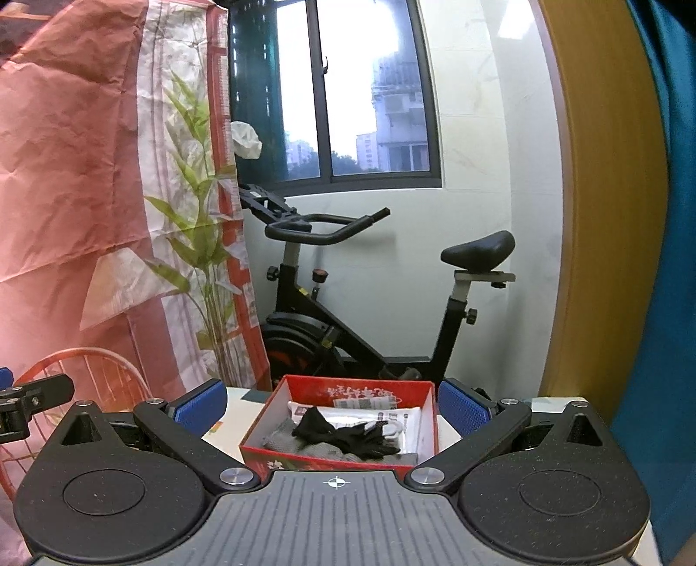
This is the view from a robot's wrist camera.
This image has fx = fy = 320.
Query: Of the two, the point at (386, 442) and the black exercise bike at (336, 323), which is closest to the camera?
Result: The point at (386, 442) is nearer.
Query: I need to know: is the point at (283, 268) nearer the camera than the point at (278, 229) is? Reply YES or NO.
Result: NO
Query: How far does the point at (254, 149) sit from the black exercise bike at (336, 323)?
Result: It's about 865 millimetres.
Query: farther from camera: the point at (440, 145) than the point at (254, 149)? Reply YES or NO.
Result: NO
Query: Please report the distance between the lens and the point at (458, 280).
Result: Roughly 976 millimetres from the viewpoint.
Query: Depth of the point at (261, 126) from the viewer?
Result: 1438 millimetres.
